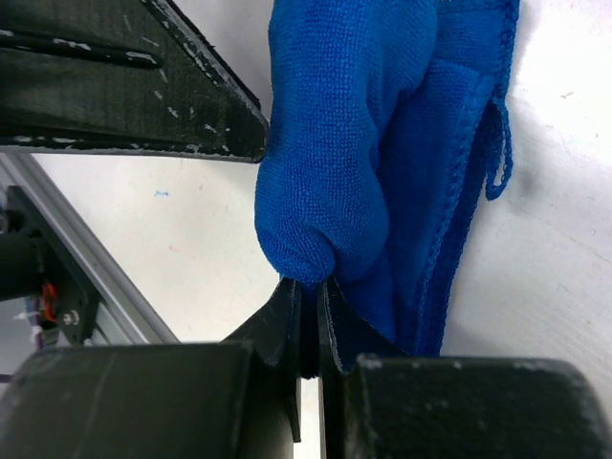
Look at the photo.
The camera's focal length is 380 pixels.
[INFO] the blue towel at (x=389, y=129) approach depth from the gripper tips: 4.1 cm
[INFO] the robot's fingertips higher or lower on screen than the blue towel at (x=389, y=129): lower
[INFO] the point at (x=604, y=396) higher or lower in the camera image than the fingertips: lower
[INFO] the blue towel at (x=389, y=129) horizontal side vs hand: right
